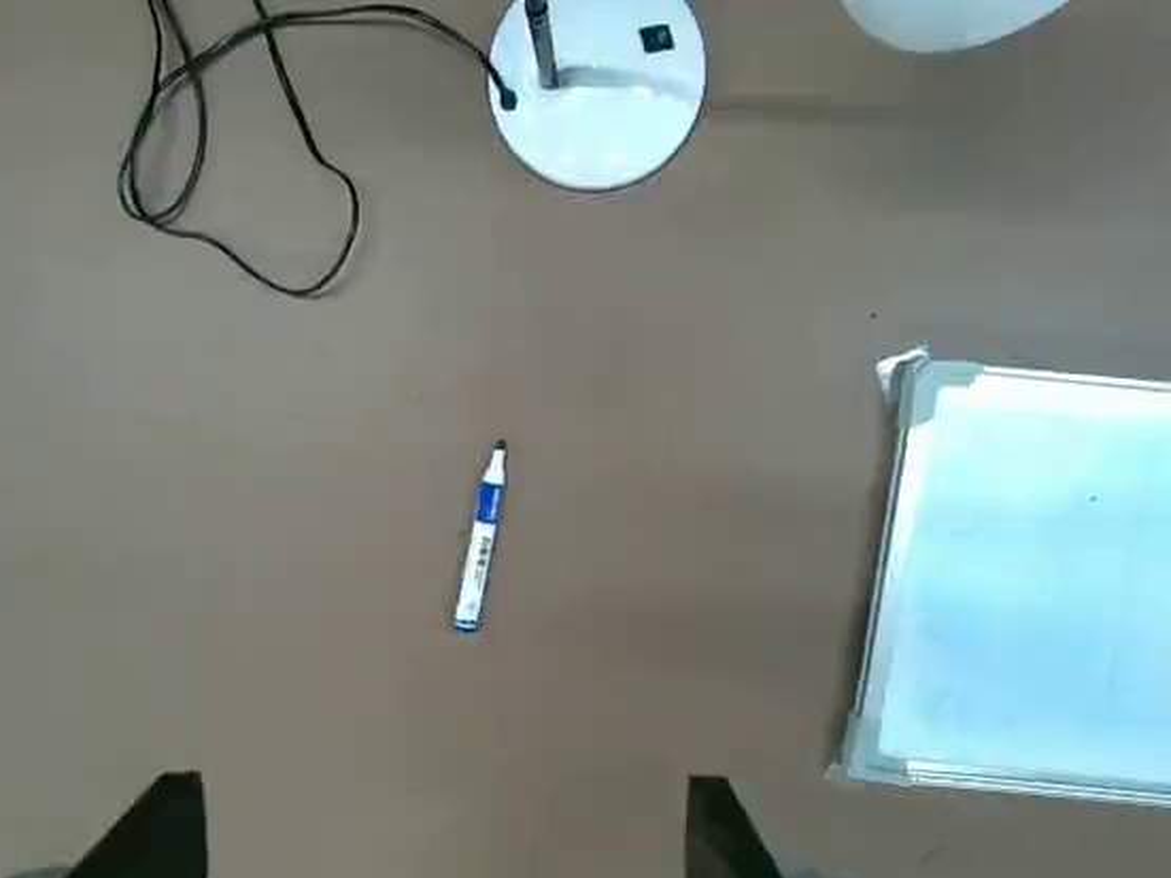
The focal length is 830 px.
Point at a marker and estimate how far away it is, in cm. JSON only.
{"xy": [494, 479], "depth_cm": 56.7}
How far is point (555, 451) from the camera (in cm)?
57.2
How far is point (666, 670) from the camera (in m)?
0.590
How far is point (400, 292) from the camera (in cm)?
56.2
